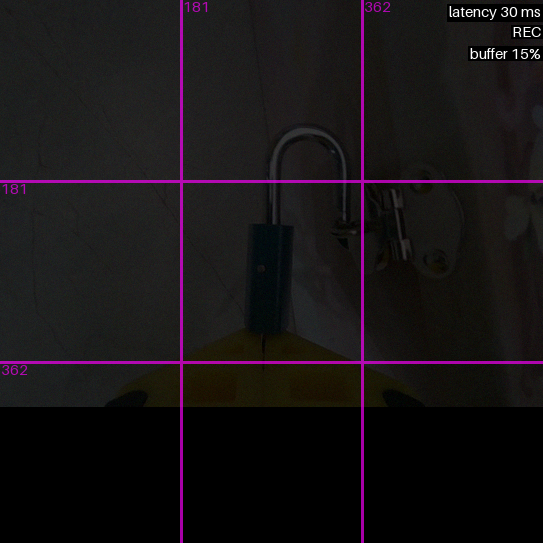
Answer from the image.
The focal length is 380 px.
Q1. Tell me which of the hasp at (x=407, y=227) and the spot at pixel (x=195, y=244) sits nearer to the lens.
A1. hasp at (x=407, y=227)

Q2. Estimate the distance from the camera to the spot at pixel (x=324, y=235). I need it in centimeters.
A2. 12.1

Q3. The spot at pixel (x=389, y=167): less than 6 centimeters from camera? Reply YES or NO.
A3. NO

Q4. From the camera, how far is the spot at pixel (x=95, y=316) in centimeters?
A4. 11.5

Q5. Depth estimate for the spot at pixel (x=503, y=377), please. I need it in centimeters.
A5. 6.5

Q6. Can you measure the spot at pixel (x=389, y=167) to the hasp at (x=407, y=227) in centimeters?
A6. 1.4

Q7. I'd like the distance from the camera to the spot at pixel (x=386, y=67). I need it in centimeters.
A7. 8.0

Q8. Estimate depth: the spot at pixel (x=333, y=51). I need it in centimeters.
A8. 9.9

